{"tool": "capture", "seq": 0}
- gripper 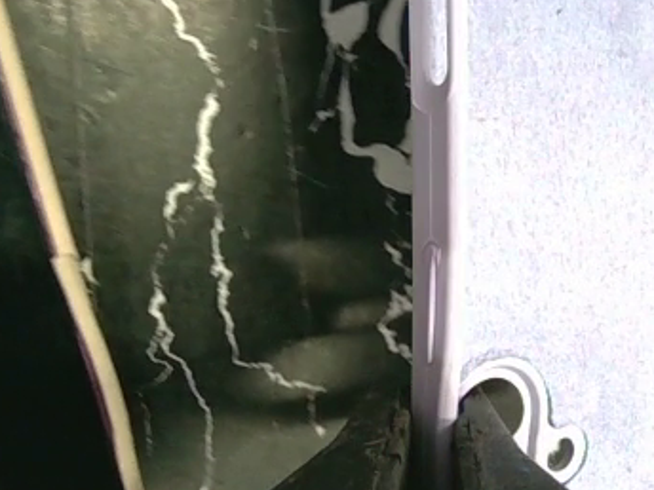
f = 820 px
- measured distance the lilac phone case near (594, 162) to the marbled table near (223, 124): 7 centimeters
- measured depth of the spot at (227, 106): 16 centimeters
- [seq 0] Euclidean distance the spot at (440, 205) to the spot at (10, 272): 8 centimeters
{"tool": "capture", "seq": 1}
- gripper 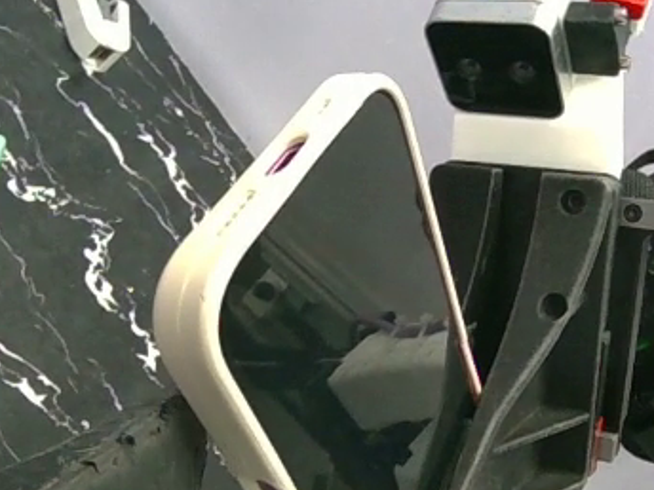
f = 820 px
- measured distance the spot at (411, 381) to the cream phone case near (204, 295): 8 centimeters
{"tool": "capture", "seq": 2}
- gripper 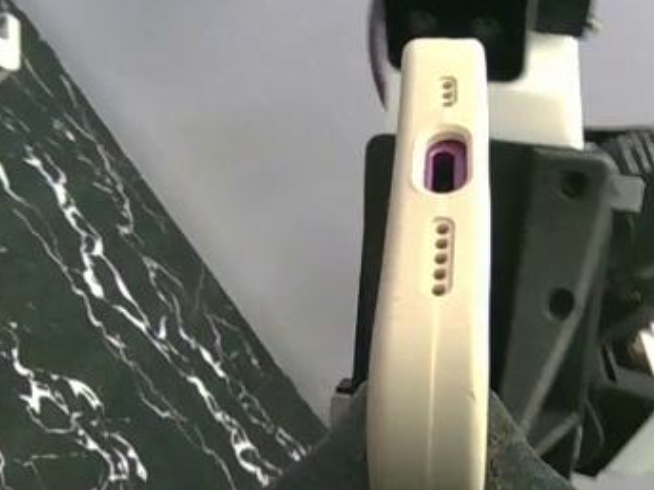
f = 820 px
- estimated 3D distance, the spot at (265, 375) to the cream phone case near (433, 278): 63 centimeters
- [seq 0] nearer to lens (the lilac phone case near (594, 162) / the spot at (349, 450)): the spot at (349, 450)
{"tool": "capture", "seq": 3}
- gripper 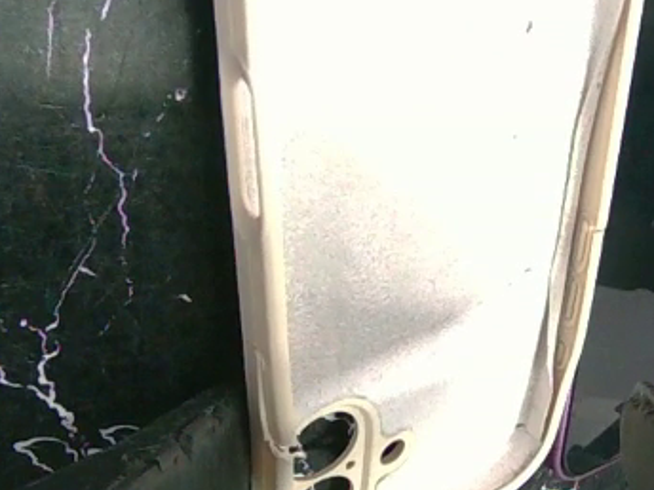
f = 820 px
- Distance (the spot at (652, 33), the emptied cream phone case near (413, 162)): 6 centimeters
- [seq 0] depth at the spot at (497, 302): 14 centimeters
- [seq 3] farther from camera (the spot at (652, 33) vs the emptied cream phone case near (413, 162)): the spot at (652, 33)
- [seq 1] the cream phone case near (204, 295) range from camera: 12 centimeters
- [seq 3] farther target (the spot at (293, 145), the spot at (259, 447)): the spot at (259, 447)
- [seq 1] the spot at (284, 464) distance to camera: 14 centimeters
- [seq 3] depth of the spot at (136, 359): 14 centimeters
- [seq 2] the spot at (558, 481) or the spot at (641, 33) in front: the spot at (558, 481)
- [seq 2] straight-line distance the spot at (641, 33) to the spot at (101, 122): 43 centimeters
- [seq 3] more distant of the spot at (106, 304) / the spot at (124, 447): the spot at (106, 304)
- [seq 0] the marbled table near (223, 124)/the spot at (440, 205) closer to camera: the spot at (440, 205)
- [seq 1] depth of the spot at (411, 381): 18 centimeters
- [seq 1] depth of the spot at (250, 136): 74 centimeters
